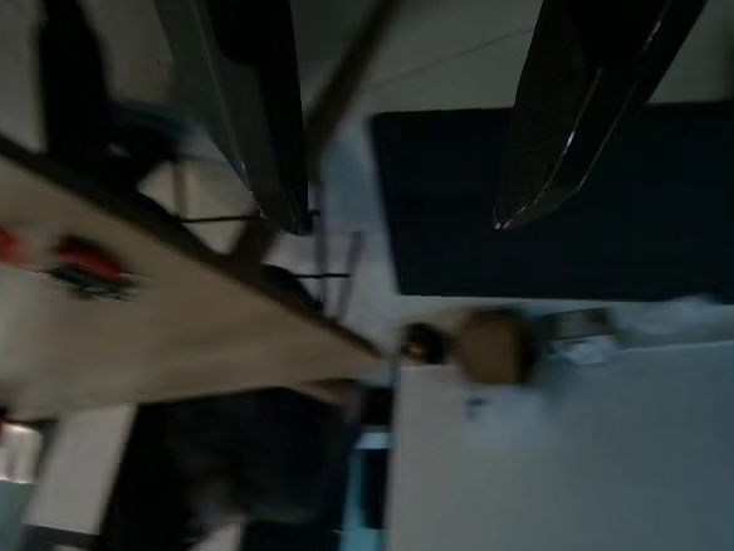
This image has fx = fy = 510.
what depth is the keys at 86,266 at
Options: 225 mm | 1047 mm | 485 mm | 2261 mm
485 mm
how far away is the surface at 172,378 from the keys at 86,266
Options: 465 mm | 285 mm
465 mm
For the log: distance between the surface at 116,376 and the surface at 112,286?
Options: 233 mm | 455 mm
455 mm
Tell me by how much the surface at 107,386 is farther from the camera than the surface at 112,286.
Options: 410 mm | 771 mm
410 mm
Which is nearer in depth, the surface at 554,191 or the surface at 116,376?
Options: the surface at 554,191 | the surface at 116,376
the surface at 554,191
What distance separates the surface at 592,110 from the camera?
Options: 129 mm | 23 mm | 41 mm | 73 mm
73 mm
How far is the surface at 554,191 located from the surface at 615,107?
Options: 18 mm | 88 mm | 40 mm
18 mm
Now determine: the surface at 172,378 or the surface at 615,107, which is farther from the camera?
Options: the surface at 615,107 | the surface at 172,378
the surface at 172,378
